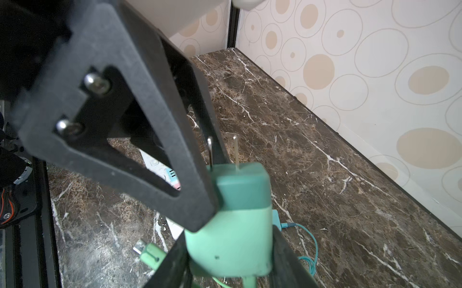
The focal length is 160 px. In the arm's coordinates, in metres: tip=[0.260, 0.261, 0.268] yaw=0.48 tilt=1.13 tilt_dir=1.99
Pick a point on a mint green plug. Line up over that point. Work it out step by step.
Mint green plug: at (230, 248)
Going straight down, the gripper lands at: (231, 235)
Gap right in the picture ~ -0.003 m
Gap up in the picture ~ -0.008 m
Picture right, in the arm's axes = (cos(yaw), sin(yaw)) = (cos(0.48), sin(0.48)) = (0.887, 0.462)
Picture up, in the arm's axes = (-sin(yaw), cos(yaw)) = (-0.462, 0.887)
Move = gap right * picture right + gap up * picture up = -0.003 * (0.887, 0.462) + (-0.008) * (-0.462, 0.887) = (0.001, -0.008) m
Goal = tip + move = (0.260, 0.261) + (0.001, -0.008) = (0.261, 0.253) m
Distance to move = sqrt(0.001**2 + (-0.008)**2) = 0.008 m
Lined up already (within 0.02 m)? 0.008 < 0.02, so yes
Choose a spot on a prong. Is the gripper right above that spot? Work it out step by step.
Prong: at (210, 138)
Going straight down, the gripper lands at: (231, 235)
Gap right in the picture ~ -0.016 m
Gap up in the picture ~ 0.045 m
Picture right, in the arm's axes = (cos(yaw), sin(yaw)) = (cos(0.48), sin(0.48)) = (0.887, 0.462)
Picture up, in the arm's axes = (-sin(yaw), cos(yaw)) = (-0.462, 0.887)
Move = gap right * picture right + gap up * picture up = -0.016 * (0.887, 0.462) + 0.045 * (-0.462, 0.887) = (-0.035, 0.033) m
Goal = tip + move = (0.260, 0.261) + (-0.035, 0.033) = (0.225, 0.294) m
Distance to move = sqrt((-0.035)**2 + 0.033**2) = 0.048 m
Lined up (within 0.02 m)? 0.048 >= 0.02, so no
